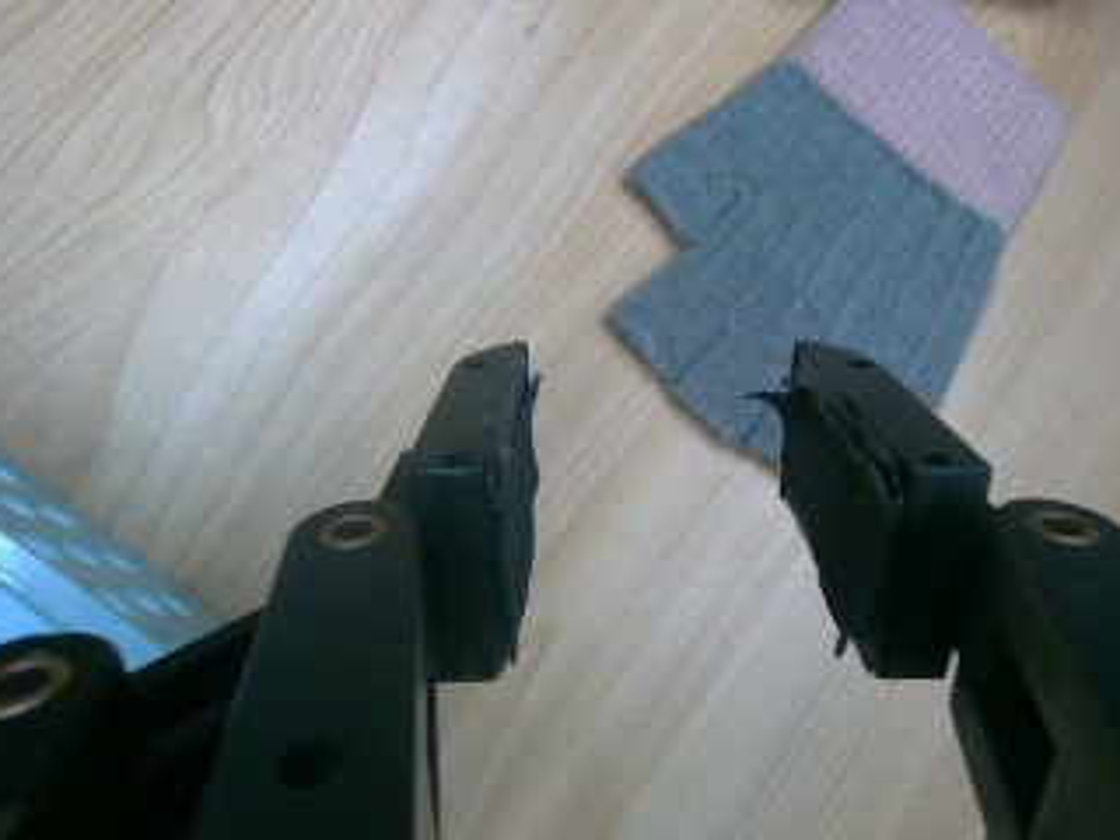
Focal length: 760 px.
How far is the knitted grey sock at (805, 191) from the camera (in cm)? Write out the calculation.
Physical size ~ 9.9 cm
Opposite edges: (719, 105), (962, 347)
Size in pixels = sqrt((962 - 719)**2 + (347 - 105)**2) = 343 px
Distance = focal length * physical size / size in pixels = 760 * 9.9 / 343 = 21.9 cm
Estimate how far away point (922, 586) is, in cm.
8.0
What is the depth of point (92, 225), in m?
0.191
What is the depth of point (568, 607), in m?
0.191
